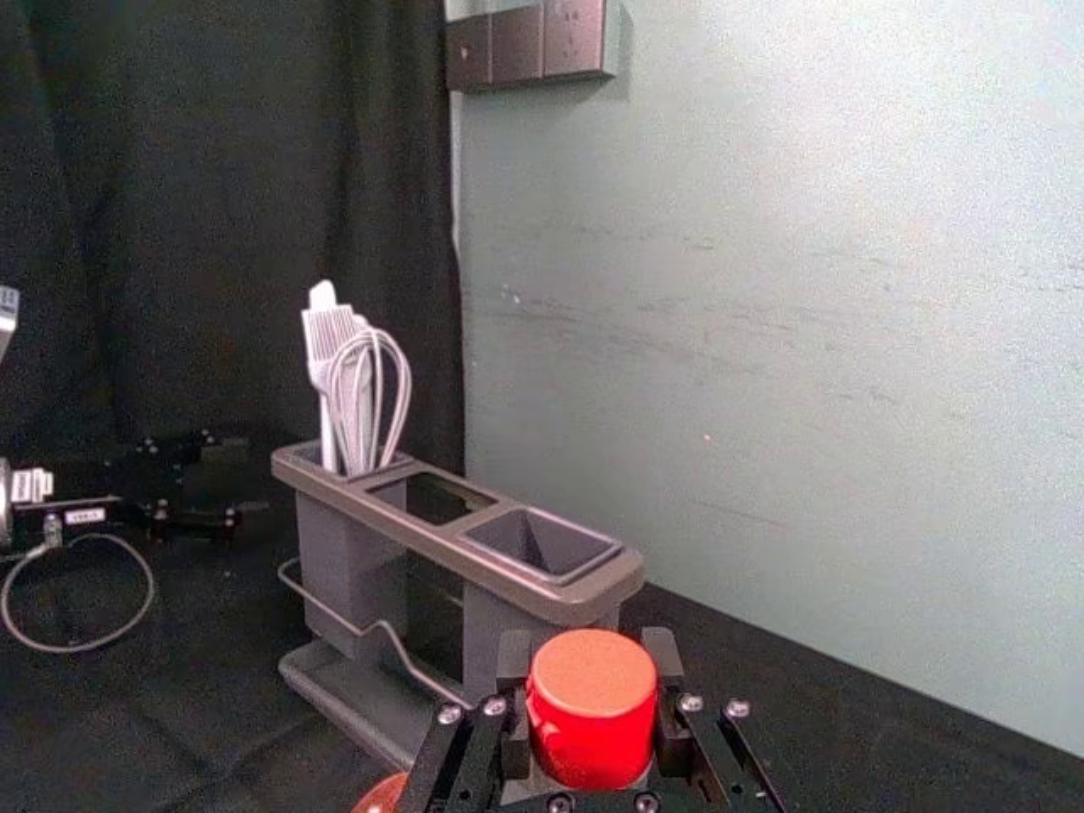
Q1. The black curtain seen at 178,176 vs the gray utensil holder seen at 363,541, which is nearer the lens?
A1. gray utensil holder

